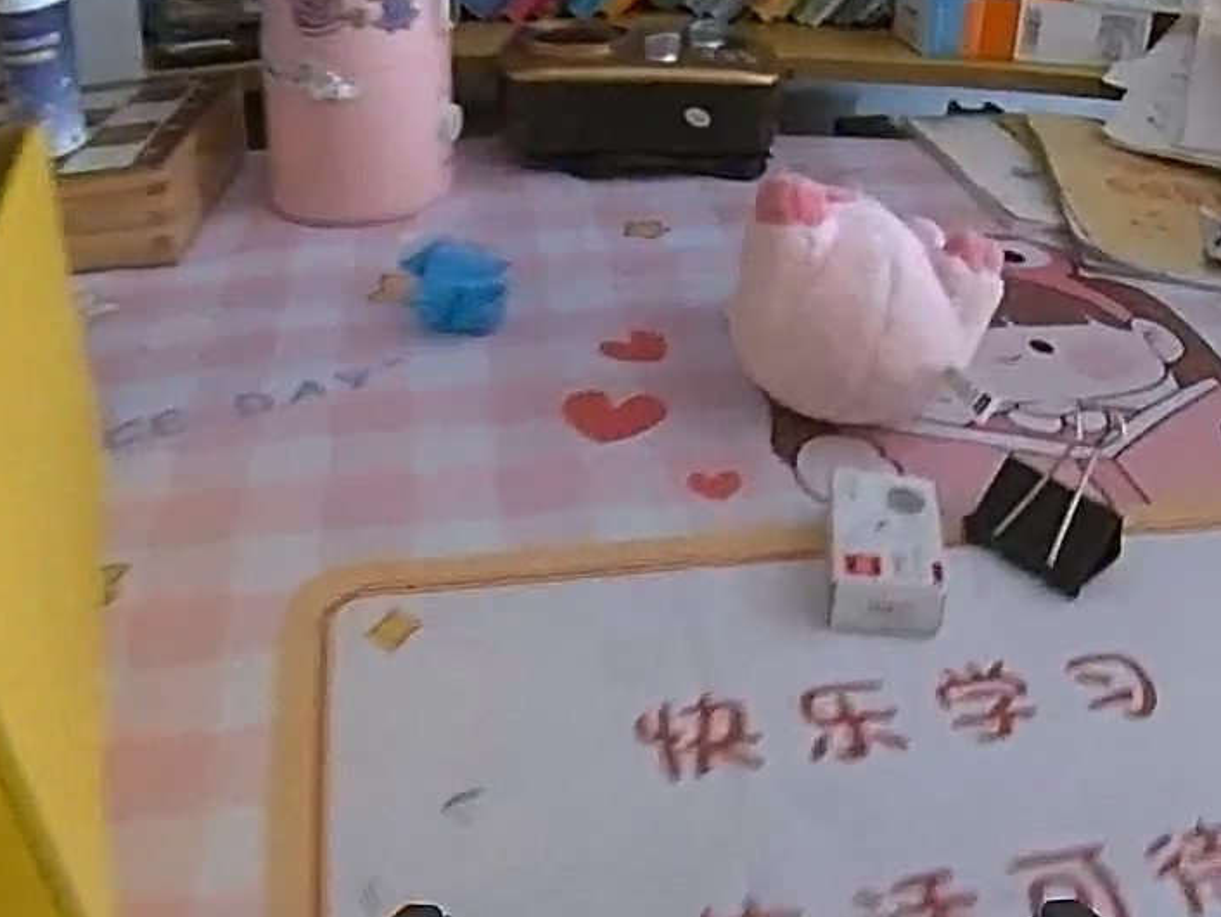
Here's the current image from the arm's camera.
<question>If the black binder clip and the small blue toy at pixel x=453, y=284 got mixed up and traded places, where would the small blue toy at pixel x=453, y=284 sit relative to the black binder clip afterward, right or left?
A. left
B. right</question>
<answer>B</answer>
<question>If the black binder clip is pushed straight away from the small blue toy at pixel x=453, y=284, which way does the black binder clip slide in the image, right or left?
A. right
B. left</question>
<answer>A</answer>
<question>Which of the image's two halves, right or left, should you print if you want the pink cylindrical tin at pixel x=358, y=38 out of the print?
A. left
B. right</question>
<answer>B</answer>
